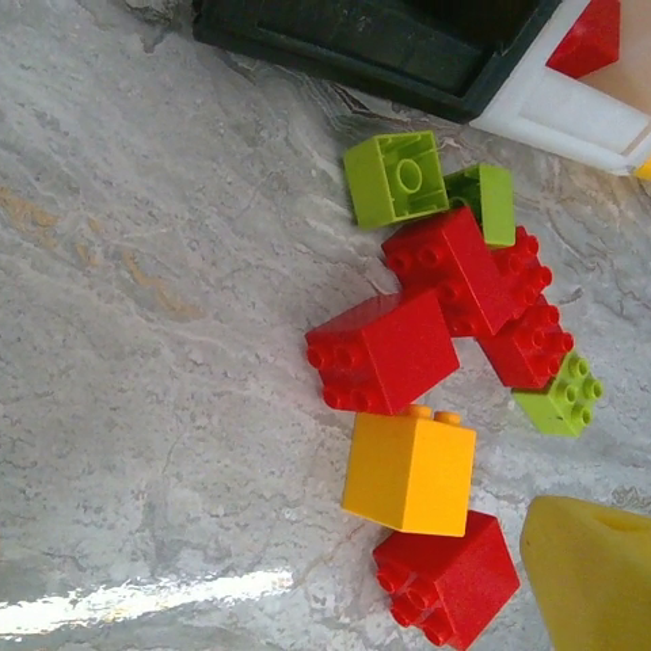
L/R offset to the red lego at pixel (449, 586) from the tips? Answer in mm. Right 68 millimeters
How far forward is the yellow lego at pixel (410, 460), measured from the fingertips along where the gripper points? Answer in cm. ~7.5 centimeters
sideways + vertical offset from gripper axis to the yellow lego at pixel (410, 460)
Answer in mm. Right 52 millimeters; down 47 millimeters
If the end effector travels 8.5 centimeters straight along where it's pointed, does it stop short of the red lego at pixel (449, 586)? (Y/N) N
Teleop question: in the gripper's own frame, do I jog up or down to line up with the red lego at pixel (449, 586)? Down
